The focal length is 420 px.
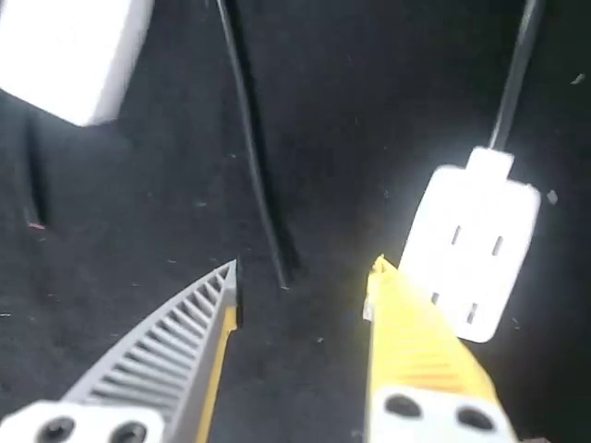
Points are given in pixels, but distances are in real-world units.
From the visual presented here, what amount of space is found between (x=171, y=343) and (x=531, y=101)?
0.13 meters

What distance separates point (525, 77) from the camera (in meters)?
0.13

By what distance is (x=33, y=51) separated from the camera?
12.7 centimetres

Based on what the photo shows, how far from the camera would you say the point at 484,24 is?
128 millimetres

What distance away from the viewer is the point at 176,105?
14.3 centimetres

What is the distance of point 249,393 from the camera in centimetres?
16.9

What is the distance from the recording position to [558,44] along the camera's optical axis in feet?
0.42

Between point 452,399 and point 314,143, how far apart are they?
3.53 inches

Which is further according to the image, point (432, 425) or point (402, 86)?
point (402, 86)

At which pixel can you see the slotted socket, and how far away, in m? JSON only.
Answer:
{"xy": [470, 250], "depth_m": 0.127}

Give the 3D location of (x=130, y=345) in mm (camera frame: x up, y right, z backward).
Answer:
(-28, -33, -90)

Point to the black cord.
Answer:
(254,157)

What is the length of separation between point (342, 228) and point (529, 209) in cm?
5.7

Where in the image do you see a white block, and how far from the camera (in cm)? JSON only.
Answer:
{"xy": [73, 54], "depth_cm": 12.6}

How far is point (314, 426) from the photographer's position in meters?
0.17

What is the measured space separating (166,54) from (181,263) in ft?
0.24

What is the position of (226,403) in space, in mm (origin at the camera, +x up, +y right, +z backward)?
(-77, -24, -172)

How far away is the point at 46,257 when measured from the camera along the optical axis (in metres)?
0.16

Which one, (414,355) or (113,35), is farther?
(113,35)

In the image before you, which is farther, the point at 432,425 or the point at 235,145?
the point at 235,145
